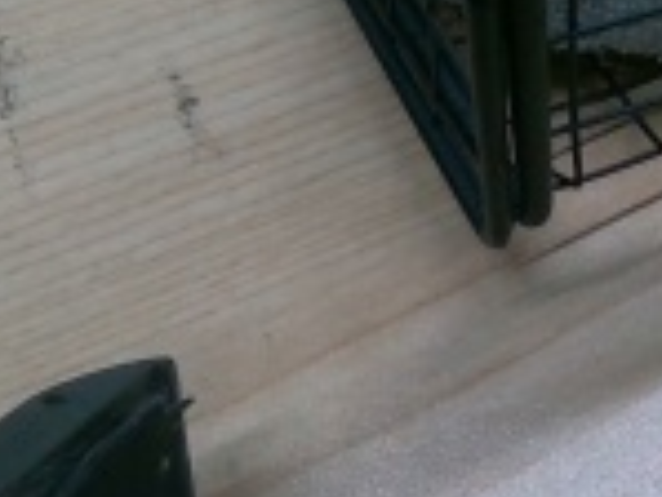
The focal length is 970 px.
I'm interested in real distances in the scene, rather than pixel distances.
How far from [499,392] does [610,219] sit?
2.6cm

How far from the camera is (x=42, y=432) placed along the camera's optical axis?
2.97 inches

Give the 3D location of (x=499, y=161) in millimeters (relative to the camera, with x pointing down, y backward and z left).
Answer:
(-8, -90, -16)

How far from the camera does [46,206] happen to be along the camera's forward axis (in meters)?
0.130

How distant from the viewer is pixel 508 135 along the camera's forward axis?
89 millimetres

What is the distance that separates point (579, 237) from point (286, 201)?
0.036 metres

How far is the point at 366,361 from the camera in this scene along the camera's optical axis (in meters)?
0.110

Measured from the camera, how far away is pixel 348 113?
12.9cm

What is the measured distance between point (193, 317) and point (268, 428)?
17 mm

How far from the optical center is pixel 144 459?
80 mm

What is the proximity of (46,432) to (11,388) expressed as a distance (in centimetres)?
4.5

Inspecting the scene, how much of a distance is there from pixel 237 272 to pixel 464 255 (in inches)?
1.06

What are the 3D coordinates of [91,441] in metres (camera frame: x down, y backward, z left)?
(0.014, -0.076, 0.017)

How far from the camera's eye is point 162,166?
0.130 m

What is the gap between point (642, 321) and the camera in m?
0.105

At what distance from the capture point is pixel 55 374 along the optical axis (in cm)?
11.7

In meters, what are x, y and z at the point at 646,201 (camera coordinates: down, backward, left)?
(-0.006, -0.113, -0.038)

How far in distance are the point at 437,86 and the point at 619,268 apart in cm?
3.0
